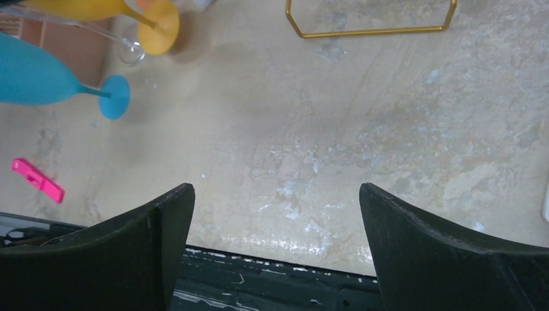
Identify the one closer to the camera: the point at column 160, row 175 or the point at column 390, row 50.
the point at column 390, row 50
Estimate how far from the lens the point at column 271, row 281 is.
0.336 metres
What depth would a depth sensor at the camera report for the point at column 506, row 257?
0.054 metres
